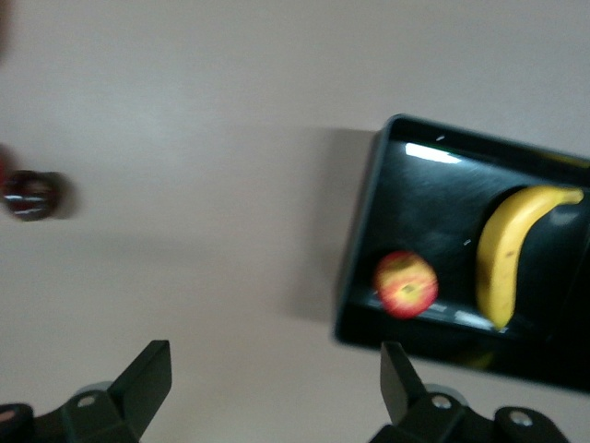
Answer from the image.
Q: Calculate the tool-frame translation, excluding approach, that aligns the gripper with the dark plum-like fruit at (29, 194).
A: 298 millimeters to the left / 76 millimeters up
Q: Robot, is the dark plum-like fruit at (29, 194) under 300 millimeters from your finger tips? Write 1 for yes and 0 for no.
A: 0
